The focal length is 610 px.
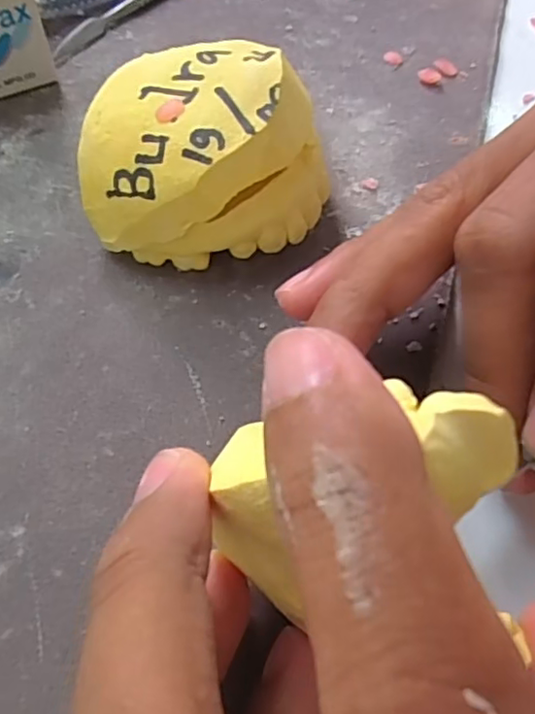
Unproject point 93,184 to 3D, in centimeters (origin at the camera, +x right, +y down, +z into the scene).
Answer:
(-4.1, -4.1, 14.4)

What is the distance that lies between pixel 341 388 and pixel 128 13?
0.188 meters

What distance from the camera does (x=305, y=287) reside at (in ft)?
0.428

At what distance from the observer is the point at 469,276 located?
11.3 cm

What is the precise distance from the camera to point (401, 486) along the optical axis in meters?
0.058

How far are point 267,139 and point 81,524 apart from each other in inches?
3.65

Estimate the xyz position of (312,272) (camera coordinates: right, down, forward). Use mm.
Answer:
(10, -19, 132)

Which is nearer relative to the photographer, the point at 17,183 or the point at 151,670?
the point at 151,670

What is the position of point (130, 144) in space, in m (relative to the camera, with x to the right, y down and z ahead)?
(-0.031, -0.049, 0.138)

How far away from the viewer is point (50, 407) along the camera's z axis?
0.451ft

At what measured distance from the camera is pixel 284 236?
0.152m

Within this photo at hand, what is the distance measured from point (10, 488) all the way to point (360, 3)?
196 millimetres

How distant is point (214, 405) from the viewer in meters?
0.140

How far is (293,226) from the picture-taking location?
15.1 cm

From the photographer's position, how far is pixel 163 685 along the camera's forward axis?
0.210ft

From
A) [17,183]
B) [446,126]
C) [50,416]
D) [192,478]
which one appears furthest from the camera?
[446,126]

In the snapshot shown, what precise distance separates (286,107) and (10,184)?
0.082 meters

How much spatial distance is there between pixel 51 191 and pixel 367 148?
0.092 metres

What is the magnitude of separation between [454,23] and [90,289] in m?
0.160

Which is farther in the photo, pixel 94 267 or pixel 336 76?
pixel 336 76

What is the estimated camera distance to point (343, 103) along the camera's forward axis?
0.191 meters

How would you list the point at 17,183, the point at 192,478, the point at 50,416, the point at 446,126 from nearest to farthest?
the point at 192,478, the point at 50,416, the point at 17,183, the point at 446,126
